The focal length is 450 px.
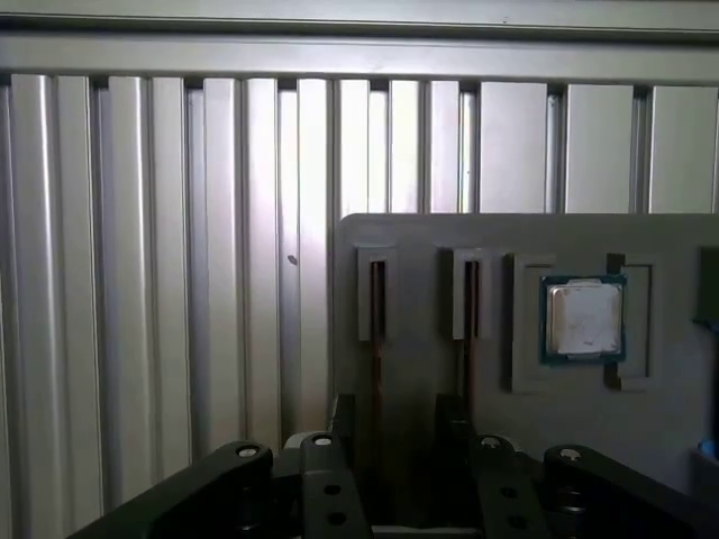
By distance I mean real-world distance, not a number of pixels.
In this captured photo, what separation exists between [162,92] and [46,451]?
6.50 inches

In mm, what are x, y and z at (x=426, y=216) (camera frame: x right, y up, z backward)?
(28, 25, -188)

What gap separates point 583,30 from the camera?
0.193 meters

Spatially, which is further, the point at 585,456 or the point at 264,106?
the point at 264,106

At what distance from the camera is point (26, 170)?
187 mm

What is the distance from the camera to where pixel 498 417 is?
194mm

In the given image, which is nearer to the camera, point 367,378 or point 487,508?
point 487,508

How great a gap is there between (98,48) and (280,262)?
4.65 inches

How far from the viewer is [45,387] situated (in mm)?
192

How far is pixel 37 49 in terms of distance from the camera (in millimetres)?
184

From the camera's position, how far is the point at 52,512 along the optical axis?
195 mm

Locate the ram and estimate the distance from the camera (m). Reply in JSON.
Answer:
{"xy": [376, 309], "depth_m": 0.171}

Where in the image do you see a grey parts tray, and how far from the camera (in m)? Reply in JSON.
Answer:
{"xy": [427, 236], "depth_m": 0.187}

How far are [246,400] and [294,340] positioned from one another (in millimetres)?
34

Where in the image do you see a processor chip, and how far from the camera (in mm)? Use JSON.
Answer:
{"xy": [583, 318], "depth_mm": 182}

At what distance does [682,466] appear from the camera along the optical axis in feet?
0.652

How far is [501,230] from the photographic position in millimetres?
188

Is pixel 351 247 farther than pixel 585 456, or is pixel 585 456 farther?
pixel 351 247

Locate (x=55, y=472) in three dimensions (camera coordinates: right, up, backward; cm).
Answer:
(-13.5, -8.8, -19.4)

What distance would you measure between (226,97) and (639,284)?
0.633ft
